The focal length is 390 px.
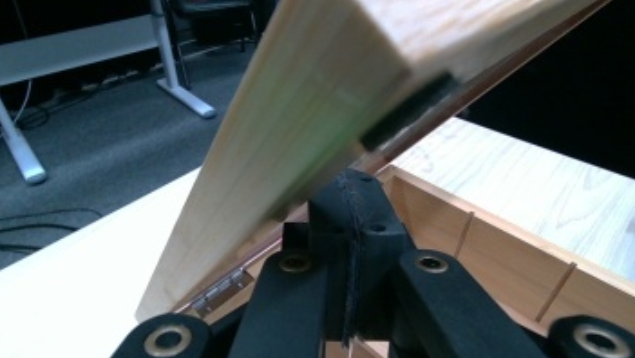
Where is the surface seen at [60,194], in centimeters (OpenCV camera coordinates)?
(-95.9, 5.7, 142.6)

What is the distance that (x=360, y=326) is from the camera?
3.25 inches

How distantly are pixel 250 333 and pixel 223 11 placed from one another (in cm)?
223.3

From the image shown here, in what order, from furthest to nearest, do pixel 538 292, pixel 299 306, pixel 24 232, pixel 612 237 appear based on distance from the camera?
pixel 24 232
pixel 612 237
pixel 538 292
pixel 299 306

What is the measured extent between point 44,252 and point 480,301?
405 mm

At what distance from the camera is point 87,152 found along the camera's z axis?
1.650 m

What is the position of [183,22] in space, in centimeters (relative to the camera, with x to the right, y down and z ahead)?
(-85.3, -99.5, 247.3)

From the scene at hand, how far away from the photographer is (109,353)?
0.277m

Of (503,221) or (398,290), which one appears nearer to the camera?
(398,290)

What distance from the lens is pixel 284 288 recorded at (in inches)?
2.66

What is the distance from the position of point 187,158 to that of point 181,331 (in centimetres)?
166.0

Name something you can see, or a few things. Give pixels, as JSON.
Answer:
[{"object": "raised lid", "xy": [330, 82]}, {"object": "brass hinge", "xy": [223, 286]}]

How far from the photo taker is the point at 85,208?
1.370 metres

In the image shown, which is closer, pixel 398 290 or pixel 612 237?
pixel 398 290

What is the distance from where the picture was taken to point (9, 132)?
160.1 cm

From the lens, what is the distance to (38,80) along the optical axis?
1.939m

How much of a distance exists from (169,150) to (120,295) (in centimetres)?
145.1

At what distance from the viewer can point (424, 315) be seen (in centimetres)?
6.3
